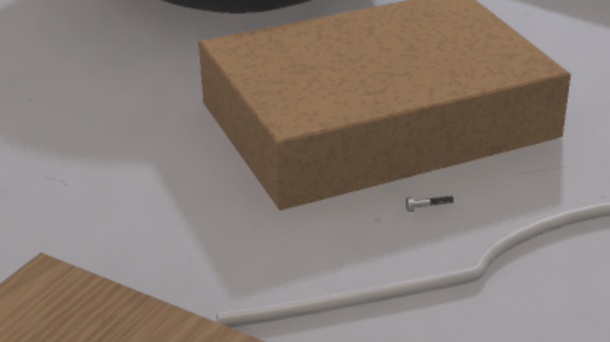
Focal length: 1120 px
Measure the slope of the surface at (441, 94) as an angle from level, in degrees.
2
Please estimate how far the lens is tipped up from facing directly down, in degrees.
56
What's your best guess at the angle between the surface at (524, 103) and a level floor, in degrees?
90
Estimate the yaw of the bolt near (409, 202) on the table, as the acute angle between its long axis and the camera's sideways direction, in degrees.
10
